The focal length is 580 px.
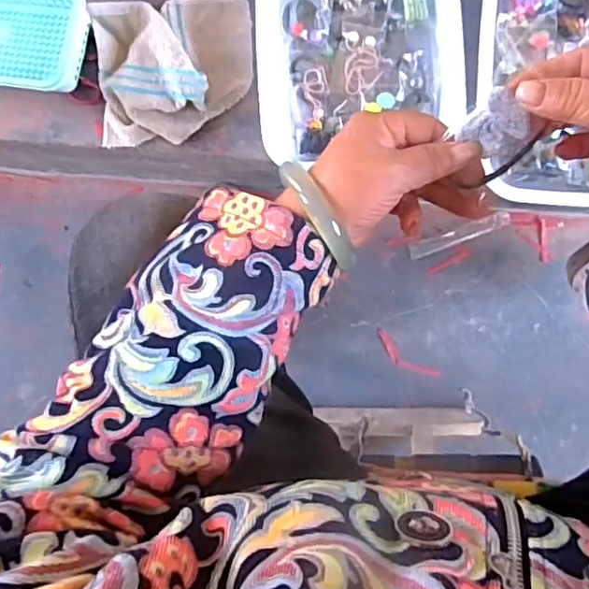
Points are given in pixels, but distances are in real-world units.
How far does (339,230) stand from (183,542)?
0.177m

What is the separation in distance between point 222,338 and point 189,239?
0.228ft

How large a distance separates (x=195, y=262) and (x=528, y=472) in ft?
1.317

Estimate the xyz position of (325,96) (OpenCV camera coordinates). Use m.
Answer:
(0.035, -0.225, 0.628)

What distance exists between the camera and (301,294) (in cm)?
33.8

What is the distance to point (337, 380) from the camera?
2.755 ft

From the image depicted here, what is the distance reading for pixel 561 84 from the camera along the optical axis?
0.952 ft

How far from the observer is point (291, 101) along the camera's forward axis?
0.641m

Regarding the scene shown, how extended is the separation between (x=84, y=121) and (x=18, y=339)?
399mm

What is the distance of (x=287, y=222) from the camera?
1.069 feet

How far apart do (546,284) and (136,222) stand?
2.104 feet

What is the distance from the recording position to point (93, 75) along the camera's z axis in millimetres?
681

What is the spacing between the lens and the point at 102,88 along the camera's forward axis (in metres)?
0.674

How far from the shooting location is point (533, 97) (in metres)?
0.299

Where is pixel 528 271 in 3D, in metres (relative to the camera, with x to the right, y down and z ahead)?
(0.335, -0.038, 0.826)

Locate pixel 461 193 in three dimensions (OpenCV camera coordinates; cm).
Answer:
(10.4, -6.5, 35.4)

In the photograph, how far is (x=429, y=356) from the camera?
2.726 feet
